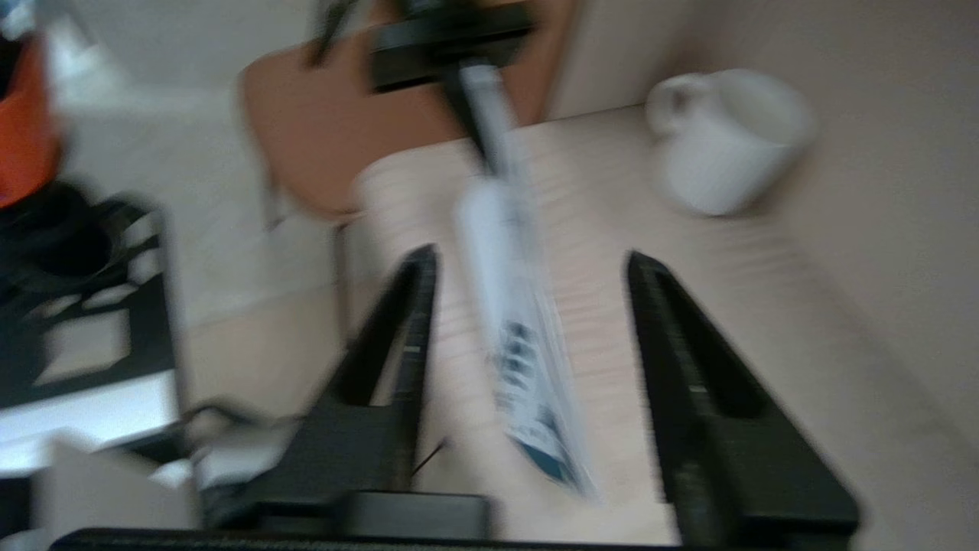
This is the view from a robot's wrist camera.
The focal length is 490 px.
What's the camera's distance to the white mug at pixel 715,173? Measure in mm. 405
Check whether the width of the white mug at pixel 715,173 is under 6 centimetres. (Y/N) N.
